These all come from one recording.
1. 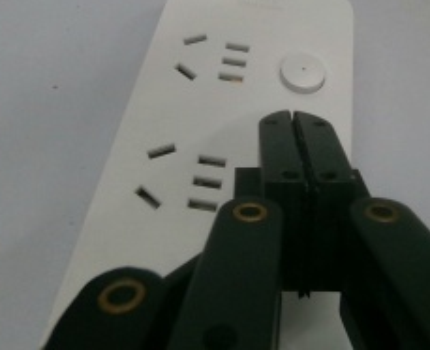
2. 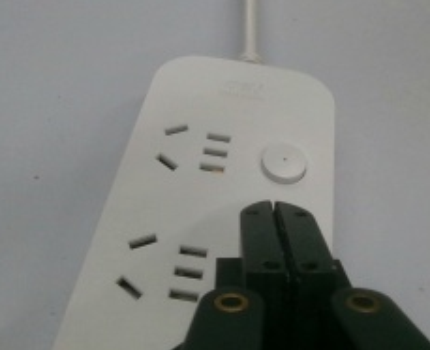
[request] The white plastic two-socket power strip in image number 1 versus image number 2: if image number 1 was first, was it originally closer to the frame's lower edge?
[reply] No
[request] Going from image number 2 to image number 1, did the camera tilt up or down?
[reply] Down
